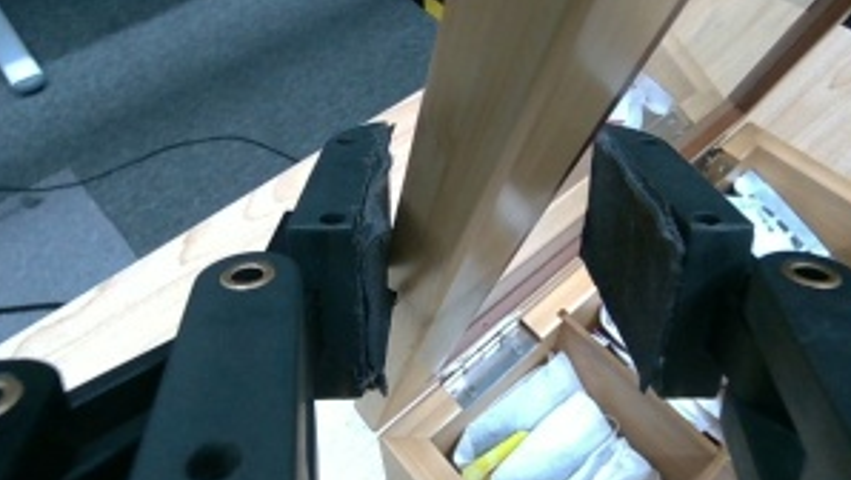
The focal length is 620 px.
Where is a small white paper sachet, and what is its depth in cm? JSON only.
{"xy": [572, 432], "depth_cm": 22.9}
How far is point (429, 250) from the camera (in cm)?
9.6
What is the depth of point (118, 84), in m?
1.393
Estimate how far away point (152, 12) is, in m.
1.565
